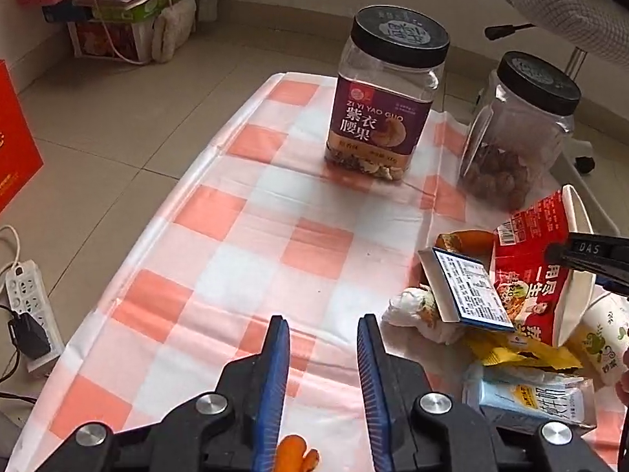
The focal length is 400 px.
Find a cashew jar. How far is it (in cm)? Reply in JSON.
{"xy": [384, 101], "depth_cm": 35.6}
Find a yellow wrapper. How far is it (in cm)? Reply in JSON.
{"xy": [520, 354], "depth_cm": 28.4}
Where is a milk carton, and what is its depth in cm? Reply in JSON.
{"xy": [533, 399], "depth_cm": 26.5}
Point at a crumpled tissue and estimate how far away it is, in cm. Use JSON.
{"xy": [416, 311], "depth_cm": 30.4}
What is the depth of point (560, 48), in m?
1.009
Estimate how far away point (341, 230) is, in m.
0.386
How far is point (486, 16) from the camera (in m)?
1.019
